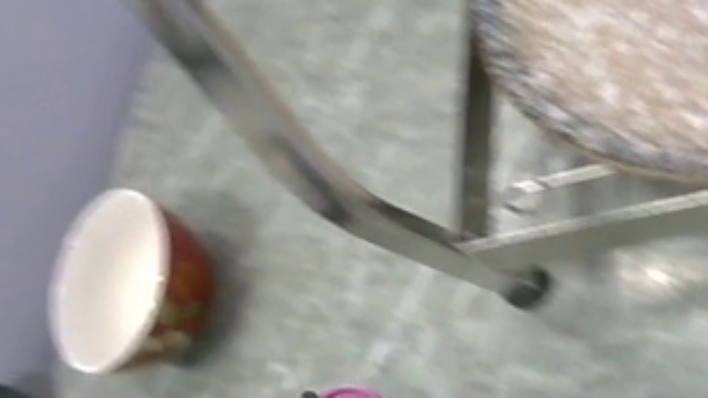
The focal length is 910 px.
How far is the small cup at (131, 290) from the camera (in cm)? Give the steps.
Physical size ~ 11.3 cm
Edge pixels: (131, 190), (131, 366)
Apparent size = 366 - 190 = 176 px
Distance = focal length * physical size / apparent size = 910 * 11.3 / 176 = 58.4 cm
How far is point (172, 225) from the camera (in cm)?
55.2
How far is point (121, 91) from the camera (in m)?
0.727
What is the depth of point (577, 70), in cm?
37.9
